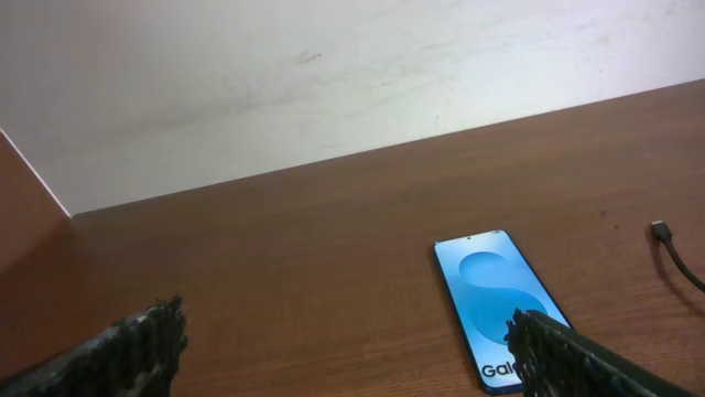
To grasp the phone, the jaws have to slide right.
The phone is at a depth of 0.298 meters.
